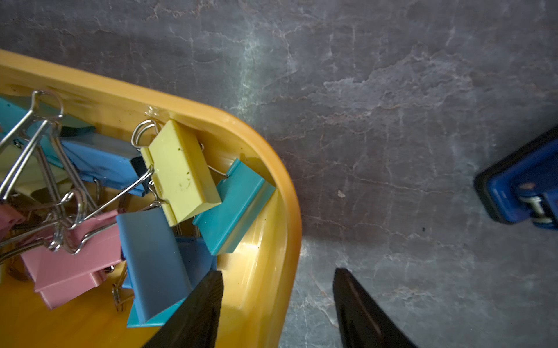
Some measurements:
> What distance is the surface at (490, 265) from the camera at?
14.1 centimeters, roughly.
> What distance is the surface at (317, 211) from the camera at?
14.5 centimeters, roughly.
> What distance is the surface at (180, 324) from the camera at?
6.4 centimeters, roughly.
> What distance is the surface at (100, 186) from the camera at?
14.5 centimeters, roughly.
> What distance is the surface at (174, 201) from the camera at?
11.6 centimeters, roughly.
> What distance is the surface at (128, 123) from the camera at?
14.4 centimeters, roughly.
